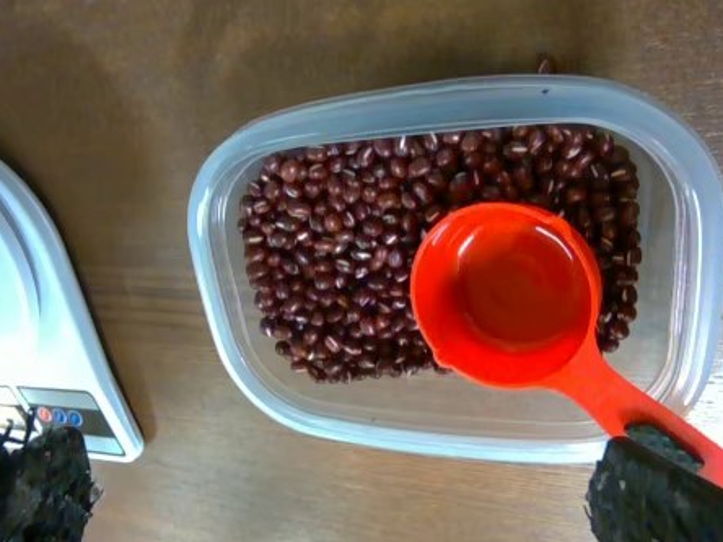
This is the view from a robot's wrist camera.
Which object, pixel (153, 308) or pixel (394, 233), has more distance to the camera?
Ranking pixel (153, 308) and pixel (394, 233) by depth, the farther comes out as pixel (153, 308).
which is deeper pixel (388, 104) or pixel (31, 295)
Between pixel (388, 104) and pixel (31, 295), the object deeper in the scene is pixel (31, 295).
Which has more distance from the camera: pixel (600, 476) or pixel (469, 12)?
Between pixel (469, 12) and pixel (600, 476), the object deeper in the scene is pixel (469, 12).
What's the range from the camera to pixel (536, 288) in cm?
Pixel (536, 288) lies at roughly 17.8 centimeters from the camera.
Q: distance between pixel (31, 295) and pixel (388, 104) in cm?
The 3D distance between pixel (31, 295) and pixel (388, 104) comes to 23.9 centimeters.
